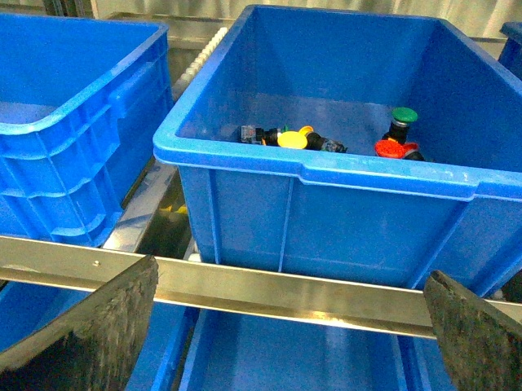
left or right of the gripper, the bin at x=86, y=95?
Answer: Left, no doubt.
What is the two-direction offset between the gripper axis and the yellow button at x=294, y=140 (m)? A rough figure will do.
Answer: It's 0.04 m right and 0.10 m down.
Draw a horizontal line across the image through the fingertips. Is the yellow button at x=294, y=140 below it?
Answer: No.
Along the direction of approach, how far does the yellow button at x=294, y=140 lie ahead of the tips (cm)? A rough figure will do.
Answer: 39 cm in the pointing direction.
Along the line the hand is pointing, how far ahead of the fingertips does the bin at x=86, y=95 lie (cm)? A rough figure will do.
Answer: Looks like 25 cm.
